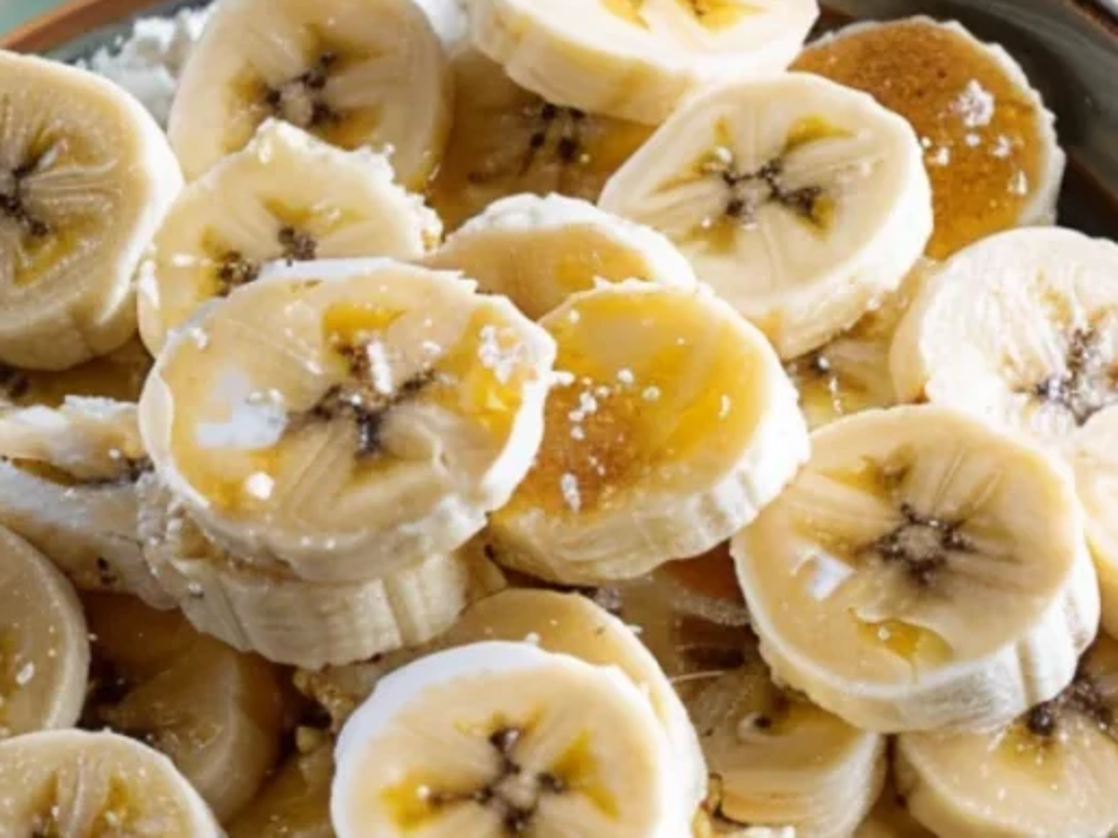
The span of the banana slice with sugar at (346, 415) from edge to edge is 4 cm.
